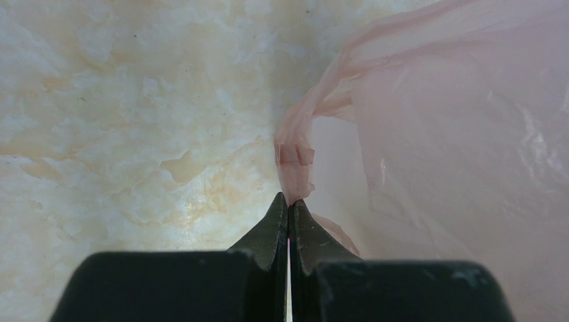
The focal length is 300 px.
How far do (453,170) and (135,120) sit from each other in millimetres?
306

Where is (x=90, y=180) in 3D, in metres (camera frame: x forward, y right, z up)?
(0.263, -0.173, -0.017)

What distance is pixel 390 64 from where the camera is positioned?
0.283 metres

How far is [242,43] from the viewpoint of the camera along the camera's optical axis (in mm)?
286

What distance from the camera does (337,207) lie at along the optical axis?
0.293 meters

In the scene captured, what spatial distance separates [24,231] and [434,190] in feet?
1.219

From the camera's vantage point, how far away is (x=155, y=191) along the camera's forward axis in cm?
28.3

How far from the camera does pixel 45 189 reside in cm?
25.2

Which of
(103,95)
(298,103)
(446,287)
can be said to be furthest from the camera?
(298,103)

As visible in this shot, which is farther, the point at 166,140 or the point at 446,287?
the point at 166,140

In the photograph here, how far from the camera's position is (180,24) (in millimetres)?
266

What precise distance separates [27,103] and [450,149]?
37.7 cm

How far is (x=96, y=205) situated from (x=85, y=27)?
15.2 centimetres

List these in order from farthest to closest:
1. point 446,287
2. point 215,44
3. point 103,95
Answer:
point 215,44 > point 103,95 > point 446,287

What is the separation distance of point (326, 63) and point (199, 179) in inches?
7.14

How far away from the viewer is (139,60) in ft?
0.852

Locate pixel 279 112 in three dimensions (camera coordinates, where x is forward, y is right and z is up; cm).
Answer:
(31.1, -0.5, 5.1)

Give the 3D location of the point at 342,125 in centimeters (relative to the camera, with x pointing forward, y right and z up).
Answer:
(29.0, 5.7, 3.5)

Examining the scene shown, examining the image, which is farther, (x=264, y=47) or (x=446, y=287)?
(x=264, y=47)

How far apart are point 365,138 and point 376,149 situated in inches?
0.63

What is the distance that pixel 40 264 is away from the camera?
26.1 cm

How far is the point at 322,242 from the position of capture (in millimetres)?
89

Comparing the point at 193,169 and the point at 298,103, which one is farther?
the point at 298,103
